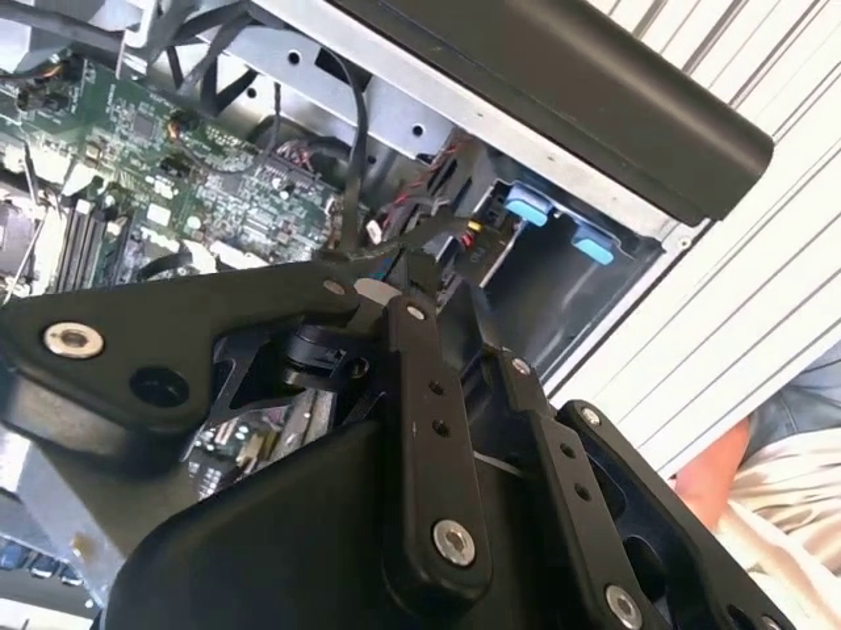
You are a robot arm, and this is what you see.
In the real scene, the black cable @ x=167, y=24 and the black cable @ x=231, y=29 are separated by 0.033 m, point to point.
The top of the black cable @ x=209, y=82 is 0.092 m above the table.
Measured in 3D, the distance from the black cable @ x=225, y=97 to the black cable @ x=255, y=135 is 0.054 m.
